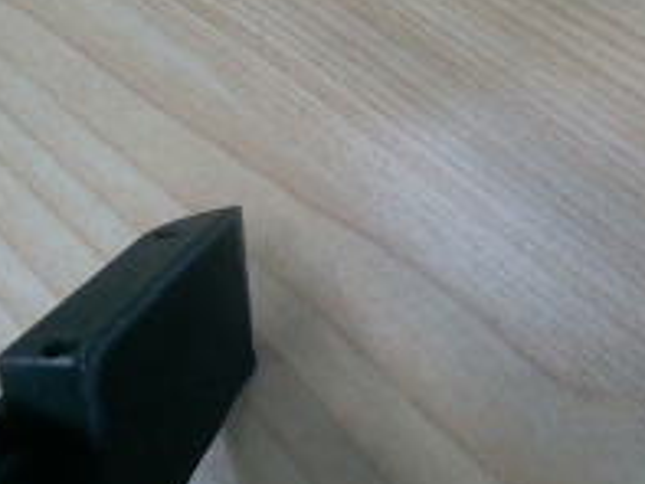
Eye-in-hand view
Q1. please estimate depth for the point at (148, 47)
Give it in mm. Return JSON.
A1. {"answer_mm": 133}

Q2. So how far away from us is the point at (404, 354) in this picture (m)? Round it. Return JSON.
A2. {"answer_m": 0.10}

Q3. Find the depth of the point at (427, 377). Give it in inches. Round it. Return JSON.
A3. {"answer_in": 4}

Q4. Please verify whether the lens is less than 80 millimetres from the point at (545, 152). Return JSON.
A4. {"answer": false}

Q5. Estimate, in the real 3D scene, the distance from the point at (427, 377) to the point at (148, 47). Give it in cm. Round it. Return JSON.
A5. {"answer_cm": 8}

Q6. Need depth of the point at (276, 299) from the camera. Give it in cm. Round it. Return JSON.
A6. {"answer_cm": 11}

